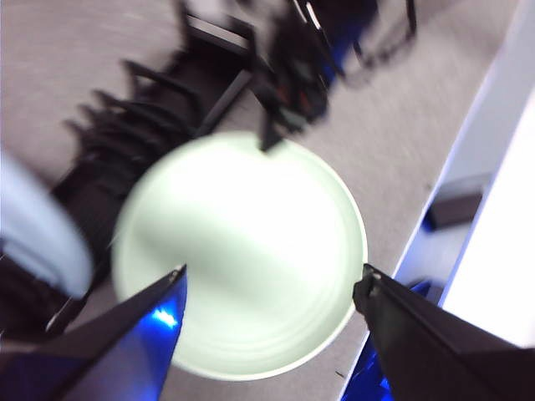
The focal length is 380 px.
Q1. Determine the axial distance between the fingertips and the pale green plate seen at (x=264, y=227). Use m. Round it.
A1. 0.19 m

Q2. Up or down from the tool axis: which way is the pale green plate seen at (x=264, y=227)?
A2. down

